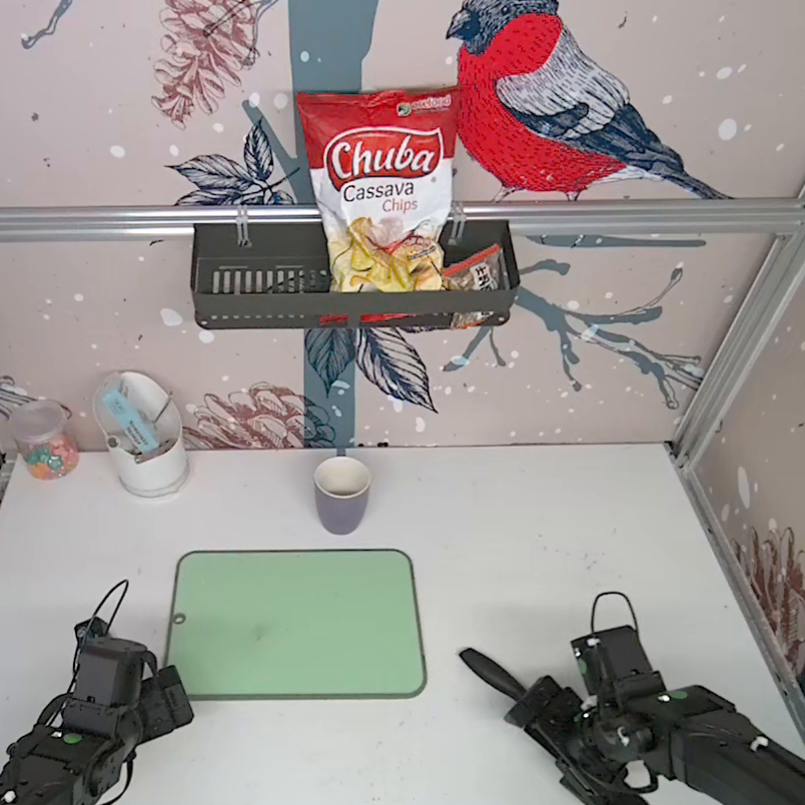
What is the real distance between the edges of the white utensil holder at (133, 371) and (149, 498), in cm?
19.7
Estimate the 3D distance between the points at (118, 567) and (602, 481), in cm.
77.8
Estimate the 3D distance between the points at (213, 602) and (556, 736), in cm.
48.6
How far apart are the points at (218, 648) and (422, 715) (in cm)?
28.3
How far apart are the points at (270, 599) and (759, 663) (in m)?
0.667
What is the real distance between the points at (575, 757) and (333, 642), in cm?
33.5
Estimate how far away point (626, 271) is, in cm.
105.6
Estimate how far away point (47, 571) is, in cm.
109.0
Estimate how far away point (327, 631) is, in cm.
99.5
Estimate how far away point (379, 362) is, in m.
1.174
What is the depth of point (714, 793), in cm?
57.8
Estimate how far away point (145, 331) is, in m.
1.111
